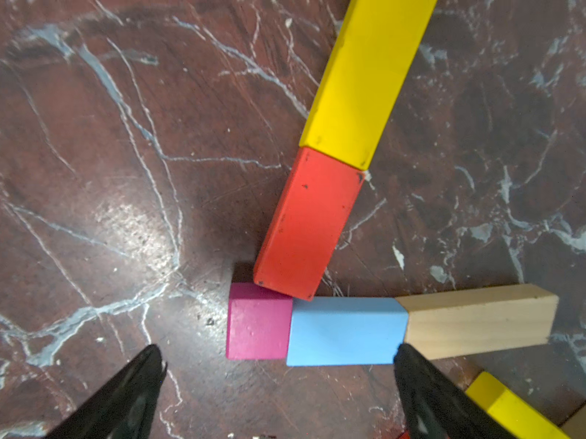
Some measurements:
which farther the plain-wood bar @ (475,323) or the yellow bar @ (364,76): The plain-wood bar
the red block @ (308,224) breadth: 3.1 cm
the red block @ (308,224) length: 6.0 cm
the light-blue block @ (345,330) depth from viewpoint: 12.2 cm
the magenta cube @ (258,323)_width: 2.9 cm
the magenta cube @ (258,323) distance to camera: 11.5 cm
